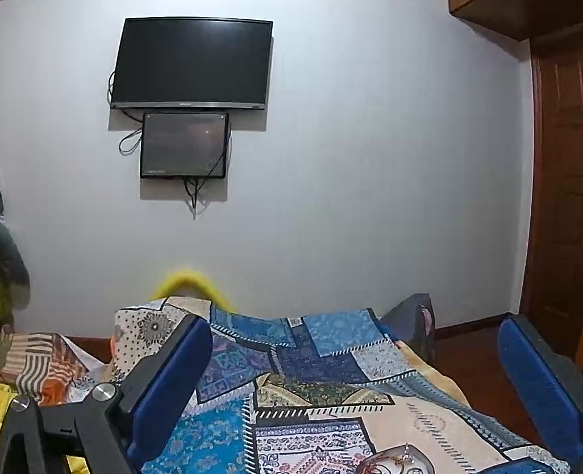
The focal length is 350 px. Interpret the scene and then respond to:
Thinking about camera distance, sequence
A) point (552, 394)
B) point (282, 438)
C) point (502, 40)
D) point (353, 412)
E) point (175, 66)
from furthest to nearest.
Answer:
point (502, 40), point (175, 66), point (353, 412), point (282, 438), point (552, 394)

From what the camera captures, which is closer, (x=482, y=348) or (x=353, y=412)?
(x=353, y=412)

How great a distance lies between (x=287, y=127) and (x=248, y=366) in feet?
3.868

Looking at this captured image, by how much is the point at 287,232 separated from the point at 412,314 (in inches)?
29.45

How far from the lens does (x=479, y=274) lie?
2004 mm

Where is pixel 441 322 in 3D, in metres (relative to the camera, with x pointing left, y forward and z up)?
(-0.916, 1.993, -0.548)

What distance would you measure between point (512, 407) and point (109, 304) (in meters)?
2.007

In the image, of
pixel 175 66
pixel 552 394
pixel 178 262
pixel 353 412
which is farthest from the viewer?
pixel 178 262

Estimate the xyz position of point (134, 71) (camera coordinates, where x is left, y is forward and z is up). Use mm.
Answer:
(749, 1357, 728)

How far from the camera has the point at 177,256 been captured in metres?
1.610

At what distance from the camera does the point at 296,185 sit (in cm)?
167.3

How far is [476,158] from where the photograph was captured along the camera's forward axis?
186.1 cm

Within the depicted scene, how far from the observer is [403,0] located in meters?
1.612

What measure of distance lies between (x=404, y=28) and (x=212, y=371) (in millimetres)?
1908

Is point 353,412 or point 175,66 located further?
point 175,66

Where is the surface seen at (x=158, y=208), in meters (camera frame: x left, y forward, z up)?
(0.629, 1.559, 0.124)

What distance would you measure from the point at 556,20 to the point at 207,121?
2.083 meters

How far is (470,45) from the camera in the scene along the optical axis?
68.39 inches

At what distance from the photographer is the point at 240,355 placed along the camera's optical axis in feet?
2.641

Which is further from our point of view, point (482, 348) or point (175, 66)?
point (482, 348)

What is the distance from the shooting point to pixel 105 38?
1355 mm

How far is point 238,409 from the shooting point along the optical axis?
518 millimetres

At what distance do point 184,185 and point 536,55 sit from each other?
2.340m
